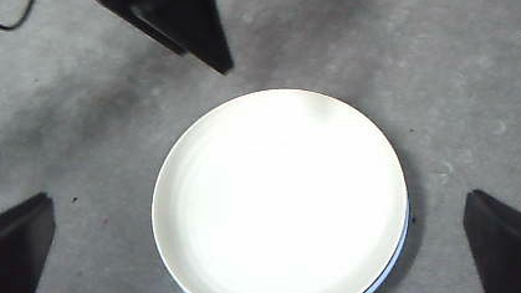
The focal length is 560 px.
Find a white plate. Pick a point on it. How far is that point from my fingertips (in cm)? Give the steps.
Where the fingertips would meet: pixel (263, 209), depth ≈ 12.3 cm
White plate: pixel (280, 206), depth ≈ 46.8 cm
Forward = object depth - fingertip depth = 46.8 - 12.3 = 34.5 cm
Right of the fingertips ≈ 1.7 cm
Down from the fingertips ≈ 8.1 cm
Total distance = √(forward² + right² + down²) = √(34.5² + 1.7² + 8.1²) = 35.5 cm
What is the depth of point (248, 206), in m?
0.471
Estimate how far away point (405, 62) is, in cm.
55.5
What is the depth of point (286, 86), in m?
0.561
